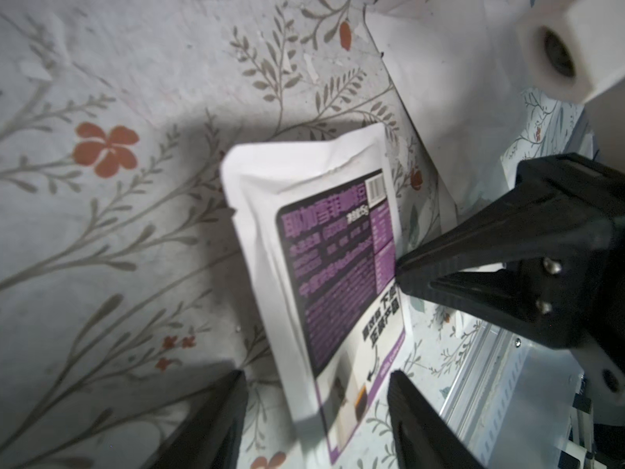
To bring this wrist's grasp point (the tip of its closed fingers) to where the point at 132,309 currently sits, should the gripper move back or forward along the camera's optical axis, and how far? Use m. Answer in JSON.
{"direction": "back", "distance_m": 0.019}

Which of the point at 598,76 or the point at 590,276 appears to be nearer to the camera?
the point at 598,76

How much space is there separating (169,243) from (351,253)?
0.065 metres

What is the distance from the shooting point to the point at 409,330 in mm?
153

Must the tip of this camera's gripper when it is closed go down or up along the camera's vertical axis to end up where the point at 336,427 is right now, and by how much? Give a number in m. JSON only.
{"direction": "down", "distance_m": 0.021}

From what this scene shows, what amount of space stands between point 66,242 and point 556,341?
186 millimetres

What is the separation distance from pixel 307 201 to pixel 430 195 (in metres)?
0.108

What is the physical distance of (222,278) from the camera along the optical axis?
0.091 meters

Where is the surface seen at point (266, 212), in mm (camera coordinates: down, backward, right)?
(-6, -78, -14)

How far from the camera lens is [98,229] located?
2.78 inches

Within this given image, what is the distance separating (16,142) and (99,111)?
0.71 inches

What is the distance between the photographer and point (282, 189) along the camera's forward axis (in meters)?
0.083

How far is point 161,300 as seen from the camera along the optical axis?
3.18 inches

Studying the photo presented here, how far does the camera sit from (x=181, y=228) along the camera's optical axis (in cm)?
8.2

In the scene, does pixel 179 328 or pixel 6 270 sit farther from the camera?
pixel 179 328

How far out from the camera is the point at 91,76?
0.222 ft

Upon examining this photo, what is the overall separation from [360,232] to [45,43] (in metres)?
0.105

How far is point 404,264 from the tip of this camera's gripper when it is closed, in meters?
0.068

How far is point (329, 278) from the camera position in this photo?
0.097m

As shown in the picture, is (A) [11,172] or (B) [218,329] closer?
(A) [11,172]

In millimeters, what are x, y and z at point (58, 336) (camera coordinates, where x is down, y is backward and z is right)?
(24, -68, -65)

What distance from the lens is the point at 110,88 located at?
0.070m

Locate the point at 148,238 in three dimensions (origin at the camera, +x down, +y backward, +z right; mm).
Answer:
(1, -78, -48)

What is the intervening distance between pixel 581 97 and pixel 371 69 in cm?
8.0

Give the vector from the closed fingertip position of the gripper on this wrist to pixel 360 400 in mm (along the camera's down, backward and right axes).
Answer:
(19, -22, 21)
